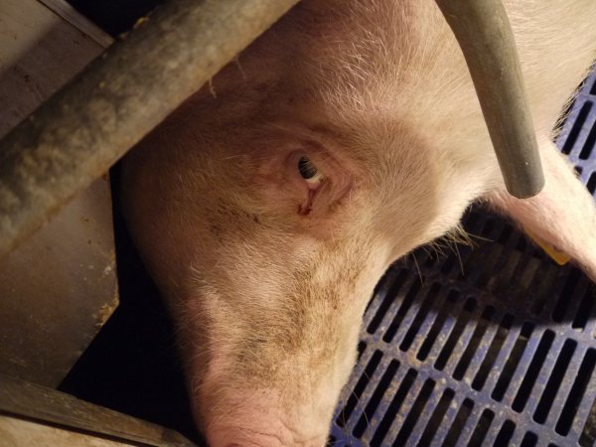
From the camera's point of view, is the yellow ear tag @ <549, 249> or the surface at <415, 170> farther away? the yellow ear tag @ <549, 249>
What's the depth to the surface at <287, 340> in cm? roughly 65.4 centimeters
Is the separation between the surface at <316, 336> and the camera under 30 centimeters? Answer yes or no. no
